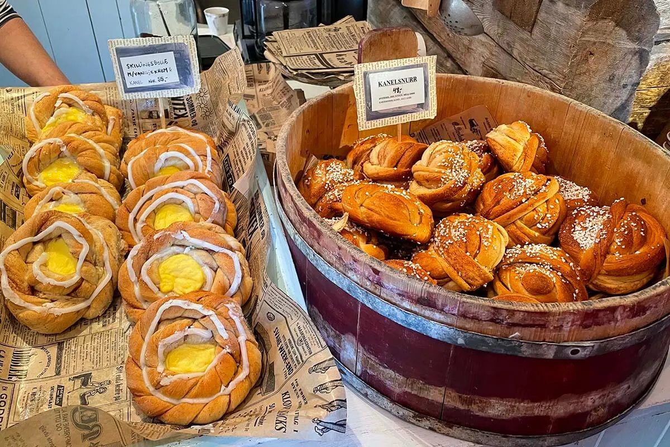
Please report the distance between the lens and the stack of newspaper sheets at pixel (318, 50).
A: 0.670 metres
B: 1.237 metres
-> B
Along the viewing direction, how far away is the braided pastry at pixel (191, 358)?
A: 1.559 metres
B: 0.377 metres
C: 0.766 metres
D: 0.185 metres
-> C
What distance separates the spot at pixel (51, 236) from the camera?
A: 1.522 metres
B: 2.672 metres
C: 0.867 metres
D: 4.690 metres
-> C
